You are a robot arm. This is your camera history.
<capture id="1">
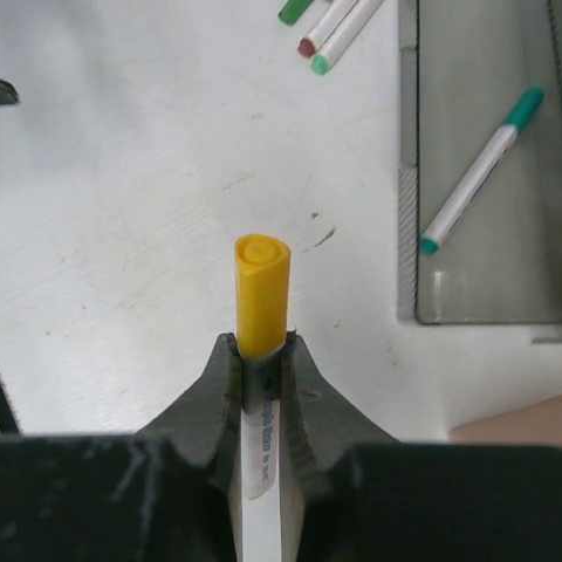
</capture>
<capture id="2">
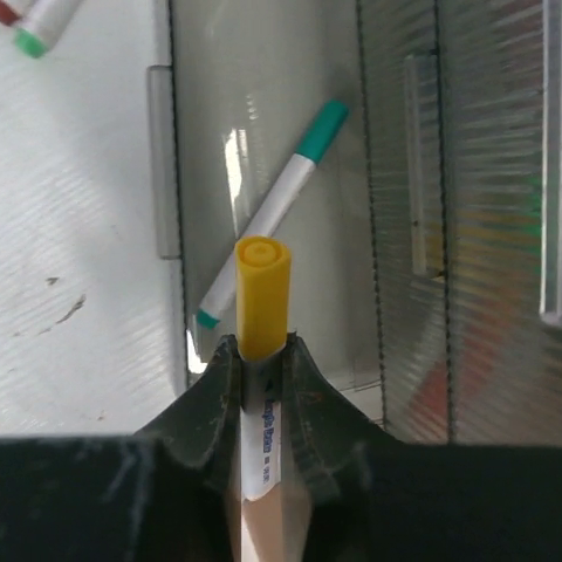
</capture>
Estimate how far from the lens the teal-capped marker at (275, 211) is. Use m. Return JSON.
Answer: {"value_m": 0.235}
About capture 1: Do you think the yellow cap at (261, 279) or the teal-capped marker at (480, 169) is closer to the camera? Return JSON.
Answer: {"value": "yellow cap"}
